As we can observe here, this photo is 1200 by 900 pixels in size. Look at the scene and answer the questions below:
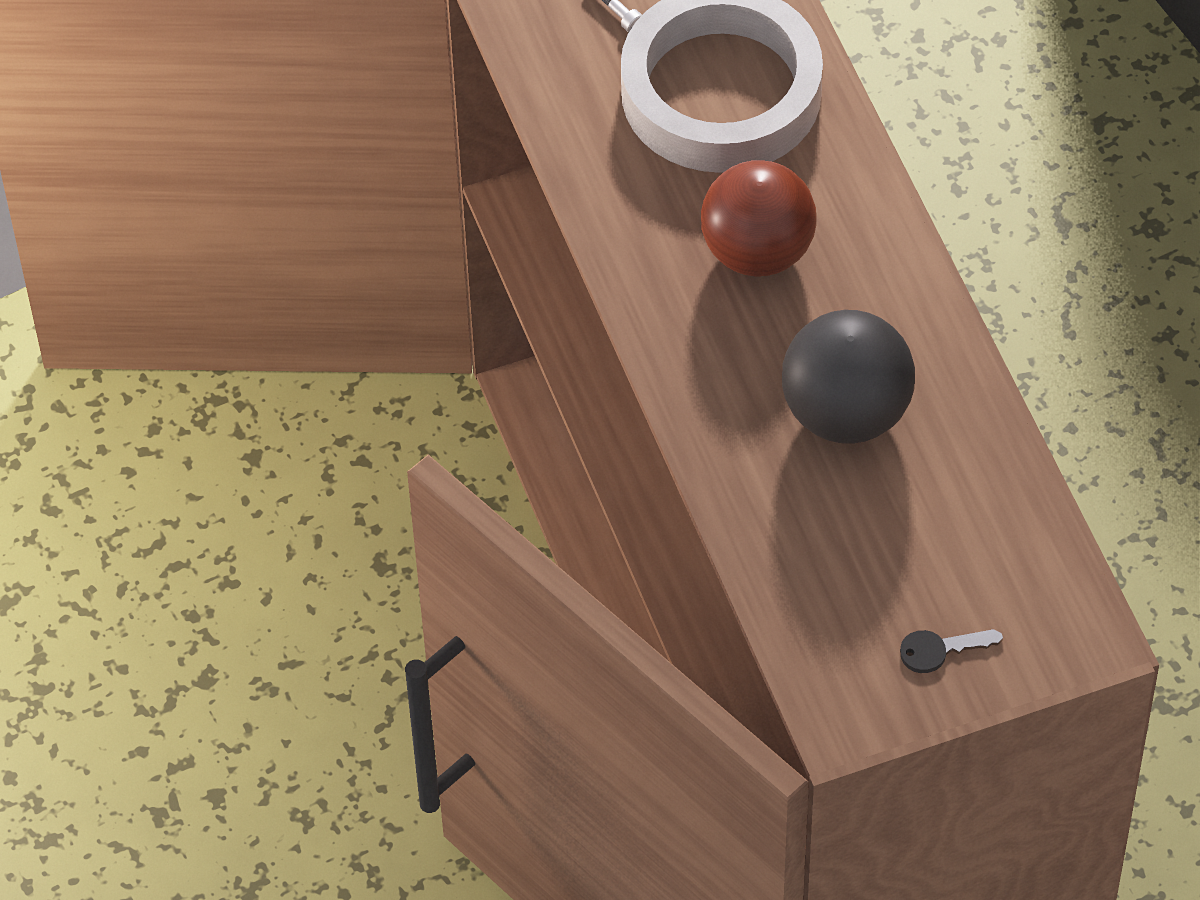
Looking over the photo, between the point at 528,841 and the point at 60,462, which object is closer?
the point at 528,841

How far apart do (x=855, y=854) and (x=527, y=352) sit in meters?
0.58

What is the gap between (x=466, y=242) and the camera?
2.44m

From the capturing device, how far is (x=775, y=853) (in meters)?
2.02

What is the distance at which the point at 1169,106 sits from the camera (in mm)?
2657

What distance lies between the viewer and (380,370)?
8.378ft

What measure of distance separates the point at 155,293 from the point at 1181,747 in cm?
64.1

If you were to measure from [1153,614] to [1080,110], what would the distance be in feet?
1.19

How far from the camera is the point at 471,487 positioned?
2514 millimetres

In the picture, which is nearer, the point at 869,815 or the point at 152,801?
the point at 869,815

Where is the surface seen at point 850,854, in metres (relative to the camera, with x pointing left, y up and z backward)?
(-0.119, -0.192, -2.046)

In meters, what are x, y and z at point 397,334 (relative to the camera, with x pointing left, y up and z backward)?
(0.118, 0.067, -2.522)

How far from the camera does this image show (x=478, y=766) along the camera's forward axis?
226.7 cm

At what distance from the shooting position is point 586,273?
213.4 centimetres

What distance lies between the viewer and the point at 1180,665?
2.44 meters

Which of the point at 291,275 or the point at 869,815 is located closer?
the point at 869,815

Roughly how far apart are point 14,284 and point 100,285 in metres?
0.98
